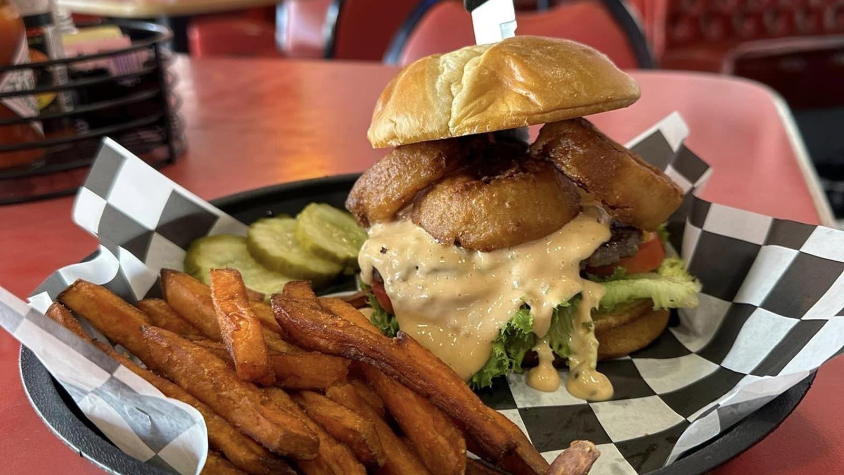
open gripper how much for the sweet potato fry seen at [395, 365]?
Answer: 1.5 cm
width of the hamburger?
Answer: 12.4 cm
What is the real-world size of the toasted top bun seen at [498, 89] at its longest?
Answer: 10.2 cm
